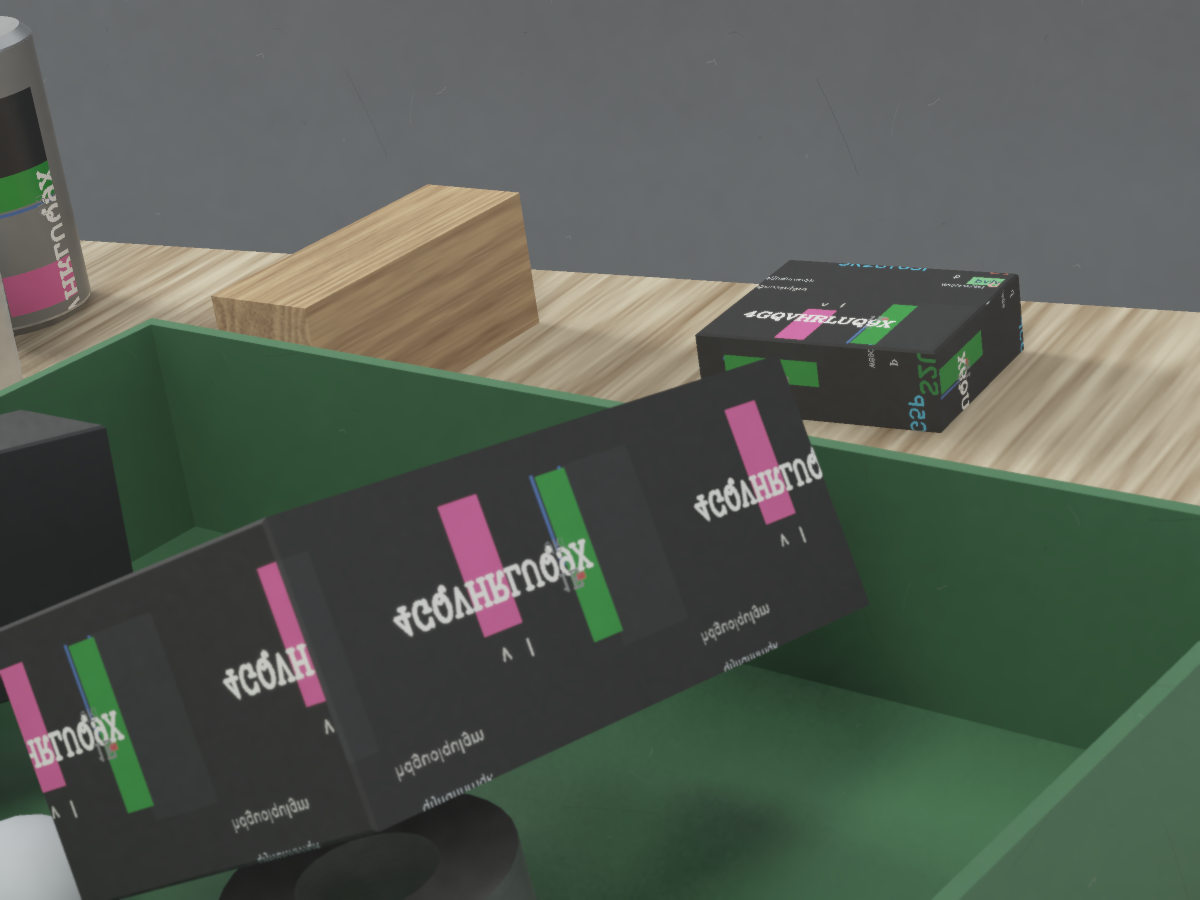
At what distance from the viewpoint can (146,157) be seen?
1.401 m

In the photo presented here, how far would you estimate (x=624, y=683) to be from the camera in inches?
20.87

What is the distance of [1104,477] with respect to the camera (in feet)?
2.574

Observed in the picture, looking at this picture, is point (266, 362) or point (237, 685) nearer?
point (237, 685)

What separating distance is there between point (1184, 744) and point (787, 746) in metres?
0.152

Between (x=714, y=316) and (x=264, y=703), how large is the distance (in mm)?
496

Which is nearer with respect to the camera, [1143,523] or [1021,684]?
[1143,523]

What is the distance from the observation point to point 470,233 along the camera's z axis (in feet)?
3.077

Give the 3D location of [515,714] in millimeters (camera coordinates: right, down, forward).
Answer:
(-17, 53, 506)

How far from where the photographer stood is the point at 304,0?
1300 mm

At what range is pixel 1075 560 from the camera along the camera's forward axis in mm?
612

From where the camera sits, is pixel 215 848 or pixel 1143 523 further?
pixel 1143 523

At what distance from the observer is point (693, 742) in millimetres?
663

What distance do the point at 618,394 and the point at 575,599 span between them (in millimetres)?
378

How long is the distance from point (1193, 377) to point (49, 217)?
1.556 ft

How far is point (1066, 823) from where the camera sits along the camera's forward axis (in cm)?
48.6

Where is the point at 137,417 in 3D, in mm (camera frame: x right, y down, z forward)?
(-148, -10, 809)
